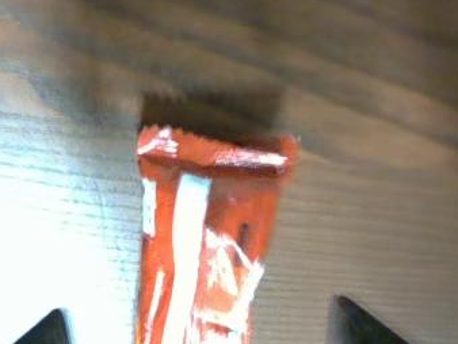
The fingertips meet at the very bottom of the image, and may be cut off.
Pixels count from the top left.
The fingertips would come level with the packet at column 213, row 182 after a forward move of 5.3cm.
